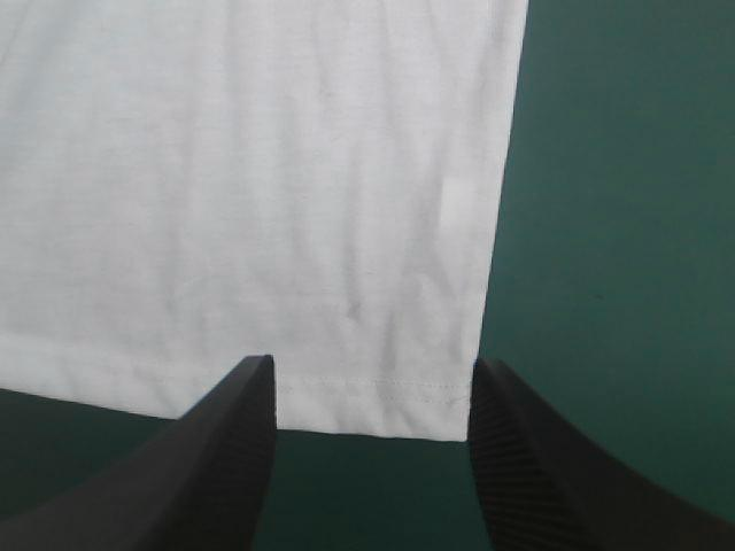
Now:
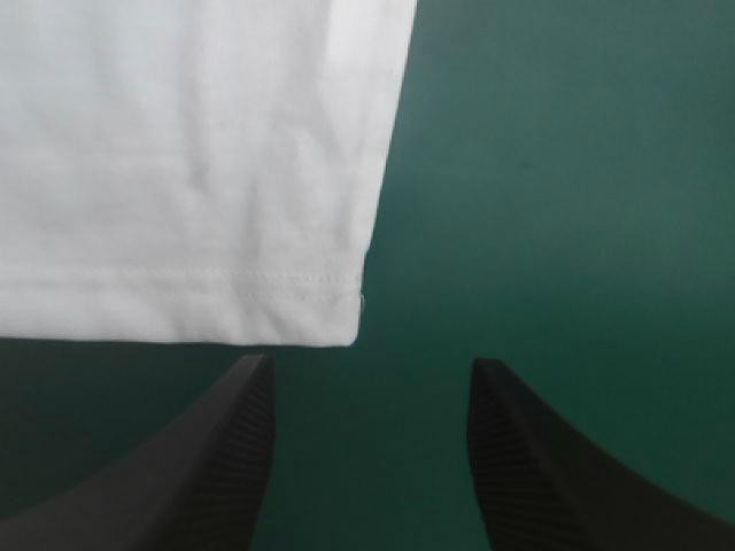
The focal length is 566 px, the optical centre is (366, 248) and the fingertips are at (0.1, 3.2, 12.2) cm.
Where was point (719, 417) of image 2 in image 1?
out of view
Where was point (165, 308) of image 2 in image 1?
[331, 406]
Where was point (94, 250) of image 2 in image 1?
[287, 363]
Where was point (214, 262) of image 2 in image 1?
[364, 372]
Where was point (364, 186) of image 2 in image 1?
[470, 314]
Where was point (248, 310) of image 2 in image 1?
[388, 409]
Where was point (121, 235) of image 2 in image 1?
[303, 352]
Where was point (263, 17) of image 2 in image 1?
[397, 202]
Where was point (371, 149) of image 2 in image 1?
[474, 287]
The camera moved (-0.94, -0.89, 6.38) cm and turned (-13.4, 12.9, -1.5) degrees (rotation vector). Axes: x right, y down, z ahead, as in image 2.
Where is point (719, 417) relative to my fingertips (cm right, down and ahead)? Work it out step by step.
Match in image 1: out of view, so can't triangulate
Estimated depth ≈ 22.6 cm
Right of the camera ≈ 13.9 cm
Down from the camera ≈ 6.7 cm
From the fingertips = (right, down, depth) - fingertips = (13.9, 6.7, 22.6) - (0.1, 3.2, 12.2) = (13.8, 3.5, 10.4) cm
Between the fingers? no
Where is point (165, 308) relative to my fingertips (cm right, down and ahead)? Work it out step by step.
Match in image 1: (331, 406)
Lens distortion: small
Corrected for the turn = (331, 406) rotated by (13.4, -12.9, 1.5) degrees = (200, 270)
Shift in y = 270 - 308 = -38 px
Pixels from centre = 270 - 248 = 22 px
Depth = (focal length * move down - pixels from centre * move ahead) / shift = (566 * (-0.89) - 22 * 6.38) / (-38) = (-503.74 - 140.36) / (-38) = -644.1 / (-38) = 16.9 cm
Right of the camera = (x - centre x) * depth / focal length = (165 - 366) * 16.9 / 566 = -6.0 cm
Down from the camera = (y - centre y) * depth / focal length = (308 - 248) * 16.9 / 566 = 1.8 cm
From the fingertips = (right, down, depth) - fingertips = (-6.0, 1.8, 16.9) - (0.1, 3.2, 12.2) = (-6.1, -1.4, 4.7) cm
Between the fingers? no
